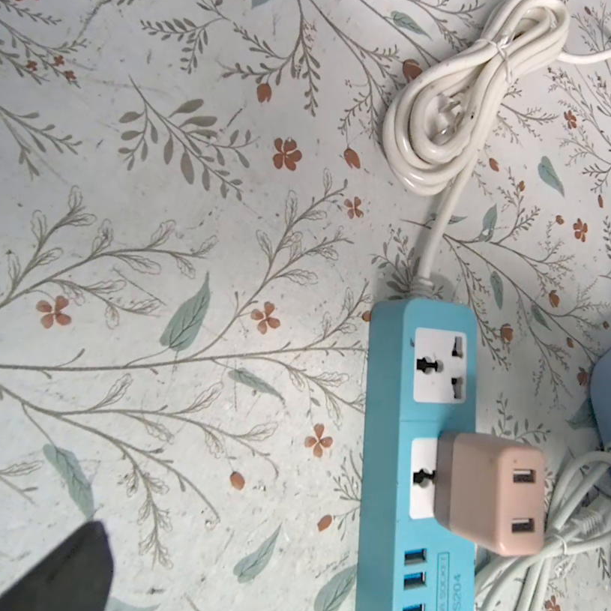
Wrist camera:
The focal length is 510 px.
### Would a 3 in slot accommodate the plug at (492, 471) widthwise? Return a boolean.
True

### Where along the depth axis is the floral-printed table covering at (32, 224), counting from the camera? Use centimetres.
20.0 cm.

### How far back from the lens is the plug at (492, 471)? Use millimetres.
216 mm.

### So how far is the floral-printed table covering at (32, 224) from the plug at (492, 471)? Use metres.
0.211 m.

